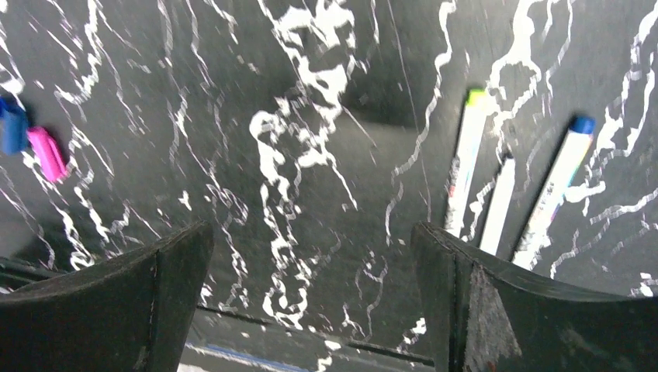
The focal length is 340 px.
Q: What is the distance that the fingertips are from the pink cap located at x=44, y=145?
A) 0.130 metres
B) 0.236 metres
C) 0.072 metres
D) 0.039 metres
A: B
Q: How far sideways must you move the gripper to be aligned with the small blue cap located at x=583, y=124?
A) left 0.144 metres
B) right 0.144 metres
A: B
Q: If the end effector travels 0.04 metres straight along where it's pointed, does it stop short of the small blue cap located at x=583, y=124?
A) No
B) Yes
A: B
